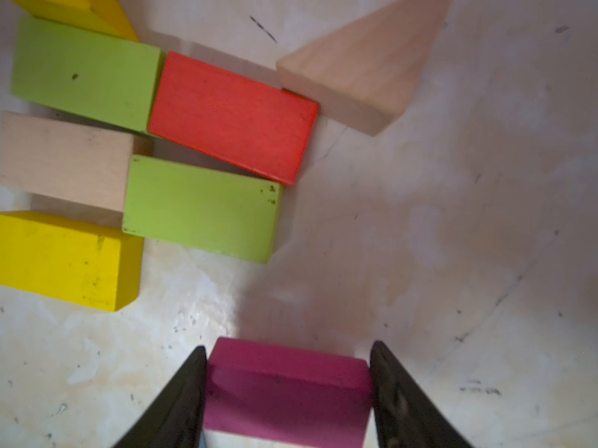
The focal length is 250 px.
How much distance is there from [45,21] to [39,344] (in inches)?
5.49

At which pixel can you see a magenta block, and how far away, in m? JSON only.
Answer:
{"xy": [289, 395], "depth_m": 0.087}

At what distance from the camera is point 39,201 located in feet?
0.37

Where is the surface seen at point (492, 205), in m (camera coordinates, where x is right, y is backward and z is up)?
(0.077, -0.108, 0.007)

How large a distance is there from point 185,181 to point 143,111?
0.098 ft

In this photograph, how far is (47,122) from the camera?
0.10 meters

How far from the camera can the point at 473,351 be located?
11.3cm

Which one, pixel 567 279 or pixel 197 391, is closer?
pixel 197 391

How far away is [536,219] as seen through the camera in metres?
0.11

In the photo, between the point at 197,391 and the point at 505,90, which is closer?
the point at 197,391

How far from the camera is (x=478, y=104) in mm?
104

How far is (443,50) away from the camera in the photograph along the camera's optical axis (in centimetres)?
10.3

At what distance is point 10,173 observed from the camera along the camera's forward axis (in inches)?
3.85

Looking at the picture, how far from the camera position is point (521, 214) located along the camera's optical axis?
0.354 ft

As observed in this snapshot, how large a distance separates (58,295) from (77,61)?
9.1 centimetres

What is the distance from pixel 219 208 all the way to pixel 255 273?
0.03 meters

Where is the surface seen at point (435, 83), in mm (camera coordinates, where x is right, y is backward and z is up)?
(54, -104, 52)

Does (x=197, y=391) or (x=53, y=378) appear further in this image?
(x=53, y=378)
